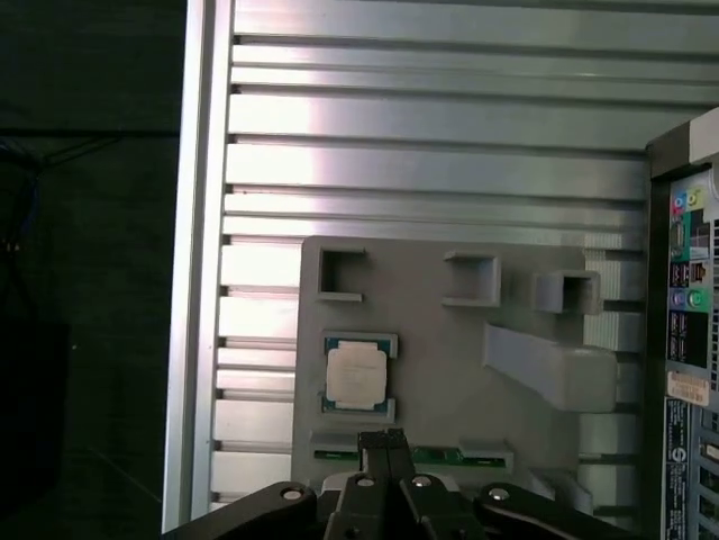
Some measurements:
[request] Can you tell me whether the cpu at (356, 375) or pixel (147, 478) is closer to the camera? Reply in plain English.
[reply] The cpu at (356, 375) is the nearer one.
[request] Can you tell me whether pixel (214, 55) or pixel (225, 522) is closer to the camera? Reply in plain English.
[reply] Pixel (225, 522) is the nearer one.
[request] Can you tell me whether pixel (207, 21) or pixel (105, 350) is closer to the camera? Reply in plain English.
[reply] Pixel (207, 21) is the nearer one.
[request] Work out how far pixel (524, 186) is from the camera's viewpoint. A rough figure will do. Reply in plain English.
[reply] I'd say 348 mm.
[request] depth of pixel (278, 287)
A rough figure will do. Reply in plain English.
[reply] Roughly 349 mm.
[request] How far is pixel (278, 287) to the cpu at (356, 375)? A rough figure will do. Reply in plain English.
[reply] Around 91 mm, point to point.
